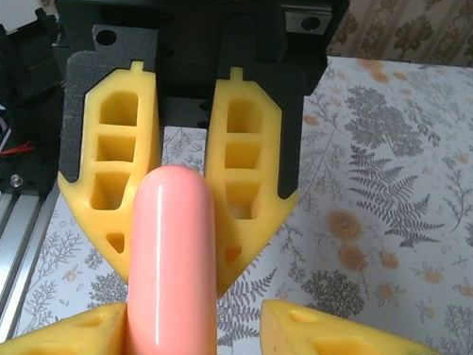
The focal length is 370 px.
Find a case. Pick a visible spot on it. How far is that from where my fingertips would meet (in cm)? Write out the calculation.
Where the fingertips would meet: at (197, 318), depth ≈ 9.3 cm
Case: at (171, 272), depth ≈ 8.2 cm
Forward = object depth − fingertip depth = 8.2 − 9.3 = -1.1 cm
Right of the fingertips ≈ -0.6 cm
Down from the fingertips ≈ -1.5 cm
Distance = √(forward² + right² + down²) = √((-1.1)² + (-0.6)² + (-1.5)²) = 2.0 cm
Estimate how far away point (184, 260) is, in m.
0.084
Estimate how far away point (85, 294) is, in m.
0.342
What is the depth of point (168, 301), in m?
0.080
